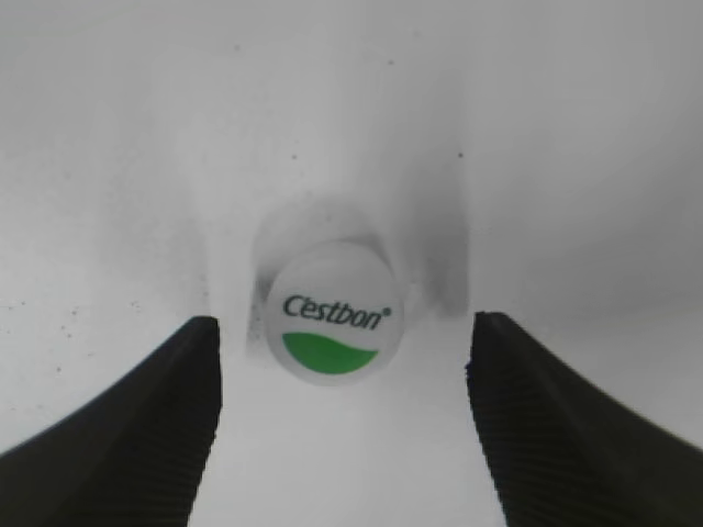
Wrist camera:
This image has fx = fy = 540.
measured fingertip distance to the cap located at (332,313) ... 17mm.
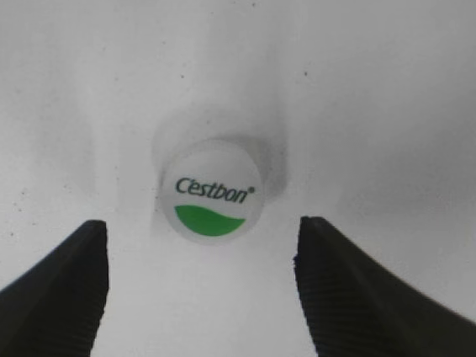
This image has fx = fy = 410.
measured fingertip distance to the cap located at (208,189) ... 20mm.
